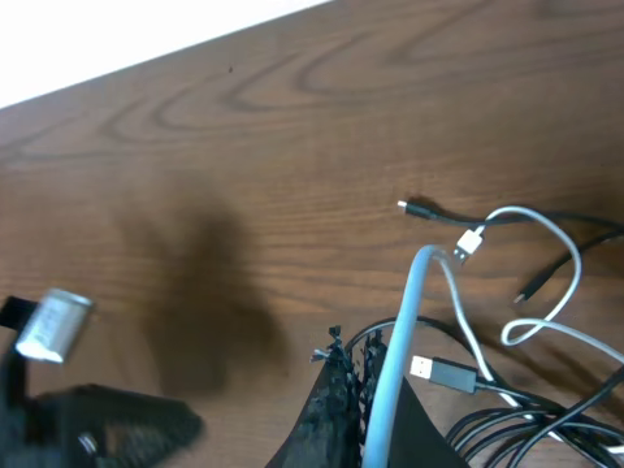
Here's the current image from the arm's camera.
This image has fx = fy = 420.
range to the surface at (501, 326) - 28.4 centimetres
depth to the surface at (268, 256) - 39.3 centimetres
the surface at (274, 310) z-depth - 37.1 centimetres
